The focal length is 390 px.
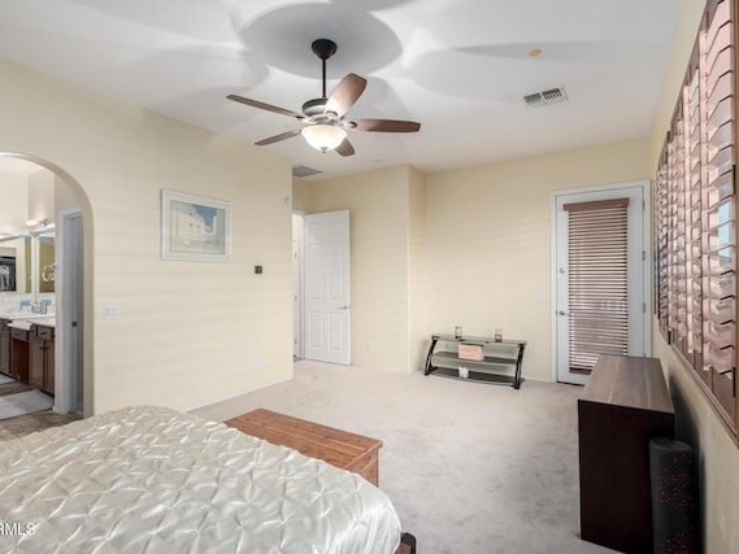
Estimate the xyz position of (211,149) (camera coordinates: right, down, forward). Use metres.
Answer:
(-1.64, -1.32, 4.04)

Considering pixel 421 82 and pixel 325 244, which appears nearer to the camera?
pixel 421 82

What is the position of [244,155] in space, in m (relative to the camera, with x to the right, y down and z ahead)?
(-1.41, -1.37, 4.40)

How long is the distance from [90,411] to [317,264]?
3.58 meters

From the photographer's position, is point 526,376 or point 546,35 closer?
point 546,35

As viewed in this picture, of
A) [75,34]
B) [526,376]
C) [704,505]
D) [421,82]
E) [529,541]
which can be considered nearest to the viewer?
[704,505]

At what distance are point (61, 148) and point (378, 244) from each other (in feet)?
12.0

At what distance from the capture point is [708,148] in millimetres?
1330

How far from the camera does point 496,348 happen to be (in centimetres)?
519

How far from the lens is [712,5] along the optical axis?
133 centimetres

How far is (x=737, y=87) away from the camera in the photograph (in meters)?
1.03

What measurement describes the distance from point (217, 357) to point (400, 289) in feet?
8.17

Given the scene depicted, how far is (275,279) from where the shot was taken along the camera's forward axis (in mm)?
4789

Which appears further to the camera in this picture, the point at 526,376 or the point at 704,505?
the point at 526,376

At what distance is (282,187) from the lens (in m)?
4.90

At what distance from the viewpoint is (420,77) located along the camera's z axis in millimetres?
2987

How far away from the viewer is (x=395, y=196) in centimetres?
542

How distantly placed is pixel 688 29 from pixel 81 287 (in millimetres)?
4954

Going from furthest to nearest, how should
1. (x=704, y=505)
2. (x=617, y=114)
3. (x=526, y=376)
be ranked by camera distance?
(x=526, y=376) → (x=617, y=114) → (x=704, y=505)

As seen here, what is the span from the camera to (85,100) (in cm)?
307

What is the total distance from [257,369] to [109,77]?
3122mm

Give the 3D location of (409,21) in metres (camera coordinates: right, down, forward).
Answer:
(0.24, -1.52, 2.35)

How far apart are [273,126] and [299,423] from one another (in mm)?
2881
